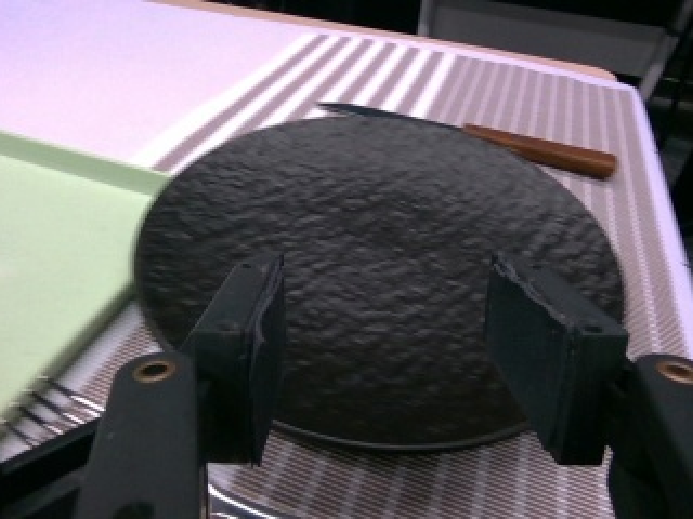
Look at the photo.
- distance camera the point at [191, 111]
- 334 millimetres
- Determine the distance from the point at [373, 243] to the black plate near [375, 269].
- 18 millimetres
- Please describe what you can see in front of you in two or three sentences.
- A large round black plate with a rough, rippled surface sits on a patterned cloth on a table, between my two dark gripper fingers. Behind it lies a utensil with a brown wooden handle and a dark blade, and to the left is a pale green tray. Some shiny metal wires or prongs show at the lower left.
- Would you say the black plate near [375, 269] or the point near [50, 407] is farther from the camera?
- the black plate
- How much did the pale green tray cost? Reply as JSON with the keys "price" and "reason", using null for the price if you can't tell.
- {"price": null, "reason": "I can't tell what the tray cost from a photo; no price is visible."}
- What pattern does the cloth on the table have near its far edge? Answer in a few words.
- Light and dark stripes
